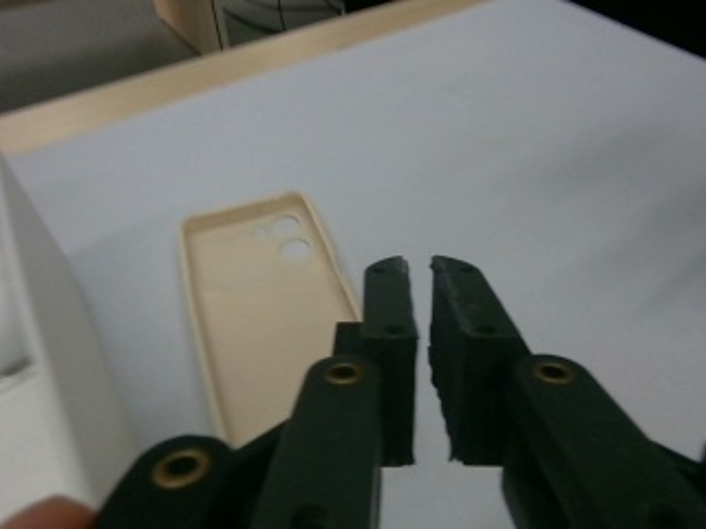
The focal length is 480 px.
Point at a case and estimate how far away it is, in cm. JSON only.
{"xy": [254, 320], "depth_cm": 25.3}
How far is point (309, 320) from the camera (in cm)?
25.4
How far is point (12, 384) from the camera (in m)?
0.22
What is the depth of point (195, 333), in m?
0.24
